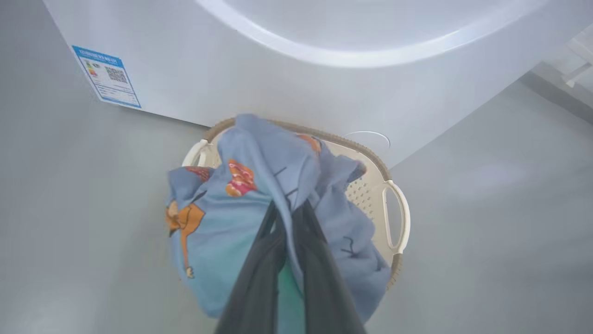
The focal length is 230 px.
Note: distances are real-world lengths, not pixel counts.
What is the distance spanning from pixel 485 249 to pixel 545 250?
23.5cm

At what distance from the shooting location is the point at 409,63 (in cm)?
26.2

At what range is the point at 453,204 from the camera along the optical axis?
512mm

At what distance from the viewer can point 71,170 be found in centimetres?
31.9

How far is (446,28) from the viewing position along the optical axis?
0.236m

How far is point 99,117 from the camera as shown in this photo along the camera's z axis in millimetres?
364

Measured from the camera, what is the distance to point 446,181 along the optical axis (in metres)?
0.540

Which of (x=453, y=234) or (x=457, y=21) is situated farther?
(x=453, y=234)

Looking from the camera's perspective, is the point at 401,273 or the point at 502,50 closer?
the point at 502,50

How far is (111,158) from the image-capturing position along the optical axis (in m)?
0.344

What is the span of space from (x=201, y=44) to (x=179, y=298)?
1.052ft

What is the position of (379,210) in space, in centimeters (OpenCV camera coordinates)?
(12.4, 7.2, 33.4)

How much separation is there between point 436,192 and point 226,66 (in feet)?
1.664

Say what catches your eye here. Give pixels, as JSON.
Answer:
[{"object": "clothes", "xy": [218, 223]}]

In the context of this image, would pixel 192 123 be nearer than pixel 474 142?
Yes

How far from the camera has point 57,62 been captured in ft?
1.249

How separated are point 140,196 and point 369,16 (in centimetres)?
38.6

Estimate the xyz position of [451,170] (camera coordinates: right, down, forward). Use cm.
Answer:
(39.1, 2.1, 56.4)
